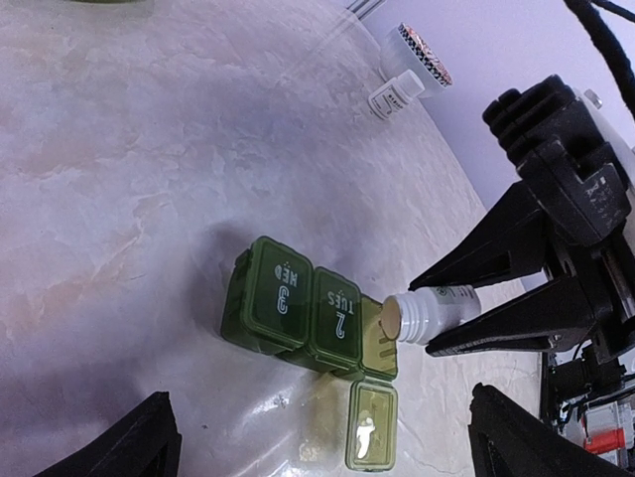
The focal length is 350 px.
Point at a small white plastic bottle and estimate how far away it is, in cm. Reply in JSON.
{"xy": [450, 303], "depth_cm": 15.5}
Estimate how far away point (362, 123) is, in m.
0.327
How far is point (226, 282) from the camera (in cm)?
14.4
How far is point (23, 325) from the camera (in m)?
0.079
